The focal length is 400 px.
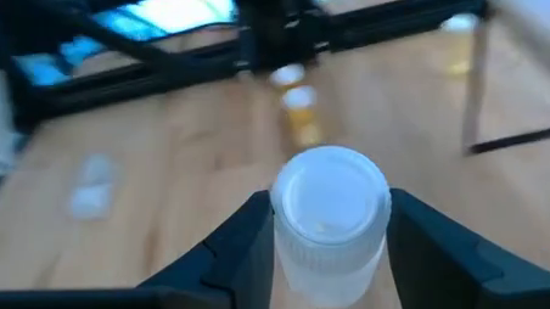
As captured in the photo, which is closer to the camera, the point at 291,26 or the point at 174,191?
the point at 174,191

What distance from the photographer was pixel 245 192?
38.0 cm

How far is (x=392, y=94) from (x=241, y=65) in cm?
21.0

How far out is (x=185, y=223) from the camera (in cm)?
37.1

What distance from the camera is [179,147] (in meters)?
0.46

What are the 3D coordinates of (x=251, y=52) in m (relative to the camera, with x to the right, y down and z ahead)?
(-0.031, -0.135, 0.518)

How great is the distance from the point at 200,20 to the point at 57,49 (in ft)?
0.84

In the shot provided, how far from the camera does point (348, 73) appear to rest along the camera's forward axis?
0.48 m

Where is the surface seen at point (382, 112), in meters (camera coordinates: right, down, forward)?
(0.116, -0.045, 0.416)

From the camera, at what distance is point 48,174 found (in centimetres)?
48.2

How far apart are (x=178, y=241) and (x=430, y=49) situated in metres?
0.37

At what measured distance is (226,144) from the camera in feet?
1.45

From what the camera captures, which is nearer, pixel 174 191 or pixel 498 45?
pixel 174 191

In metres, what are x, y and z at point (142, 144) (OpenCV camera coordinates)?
(-0.158, -0.013, 0.481)

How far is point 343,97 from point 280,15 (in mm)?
142

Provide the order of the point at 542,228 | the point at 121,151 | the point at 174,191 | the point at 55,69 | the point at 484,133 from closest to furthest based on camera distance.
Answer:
the point at 542,228 → the point at 484,133 → the point at 174,191 → the point at 121,151 → the point at 55,69

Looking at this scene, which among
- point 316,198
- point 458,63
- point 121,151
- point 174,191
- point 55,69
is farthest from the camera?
point 55,69

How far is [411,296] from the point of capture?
83 mm

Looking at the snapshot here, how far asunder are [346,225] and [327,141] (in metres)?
0.31

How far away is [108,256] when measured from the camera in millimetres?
364

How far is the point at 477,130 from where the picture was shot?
0.36m

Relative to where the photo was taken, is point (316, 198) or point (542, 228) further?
point (542, 228)
